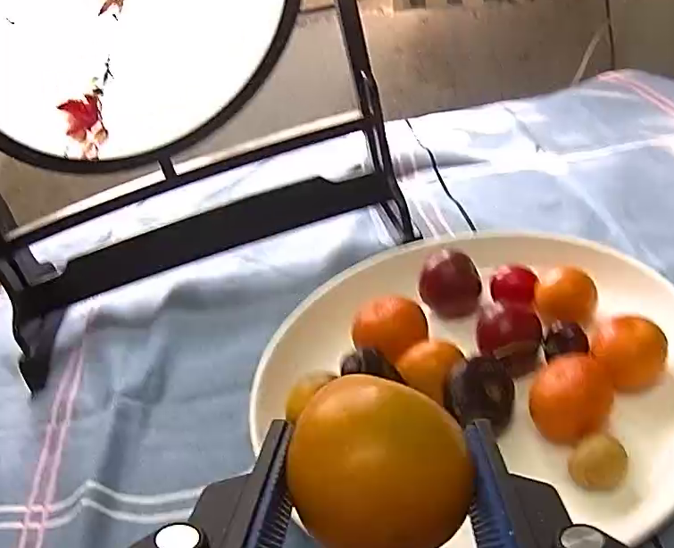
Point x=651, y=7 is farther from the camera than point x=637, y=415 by 0.76 m.
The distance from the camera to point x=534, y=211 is 0.45 m.
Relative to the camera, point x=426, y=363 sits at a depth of 0.28 m.
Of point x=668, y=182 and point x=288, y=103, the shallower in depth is point x=668, y=182.
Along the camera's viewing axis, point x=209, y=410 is 0.35 m out.
